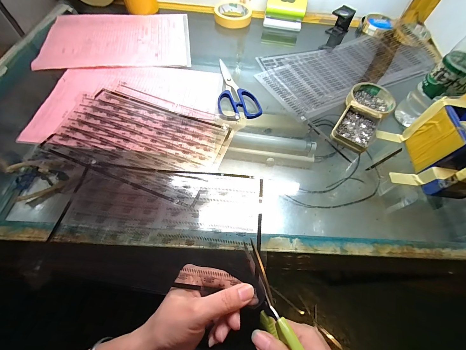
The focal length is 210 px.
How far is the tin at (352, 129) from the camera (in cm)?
37.3
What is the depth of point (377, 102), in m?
0.396
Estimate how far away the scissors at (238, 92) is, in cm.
40.5
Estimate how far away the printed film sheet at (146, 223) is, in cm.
26.8
